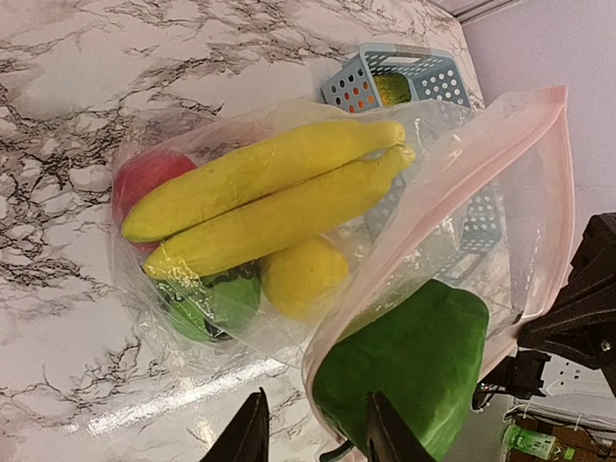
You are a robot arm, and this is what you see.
How far away from the viewer does the spot at pixel (550, 323) sit? Reply in plain English.
Maybe 121 mm.

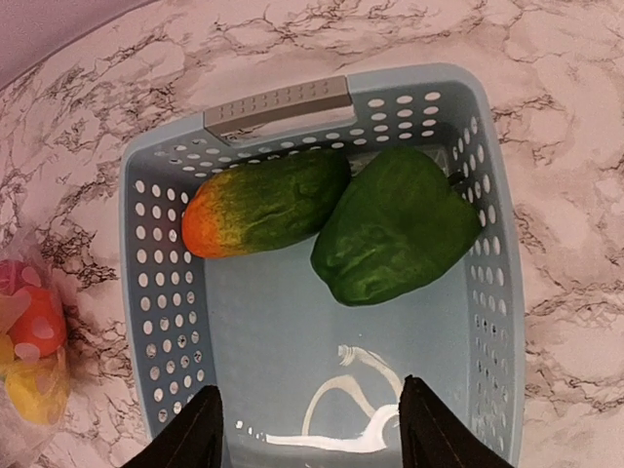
How far away from the viewer does the spot at pixel (320, 303) sit? Reply in plain English.
Maybe 229 mm.

